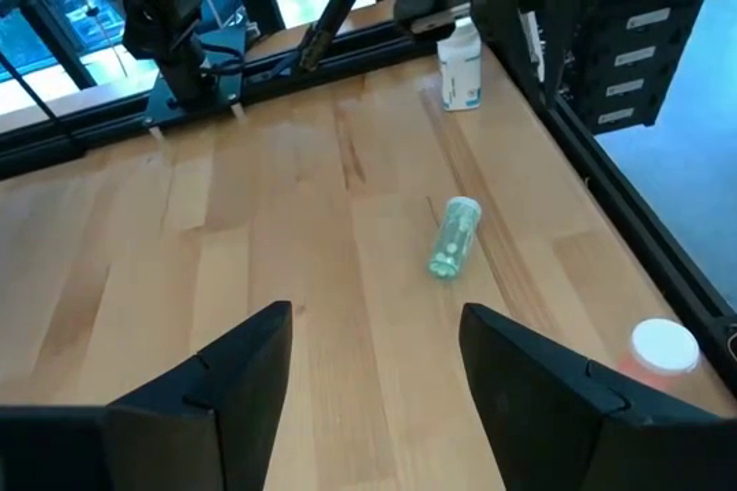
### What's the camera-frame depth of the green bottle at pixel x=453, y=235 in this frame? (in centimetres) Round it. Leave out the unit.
33

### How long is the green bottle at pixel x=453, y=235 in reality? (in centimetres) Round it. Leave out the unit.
6

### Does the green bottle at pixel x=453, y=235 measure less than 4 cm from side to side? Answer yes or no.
yes

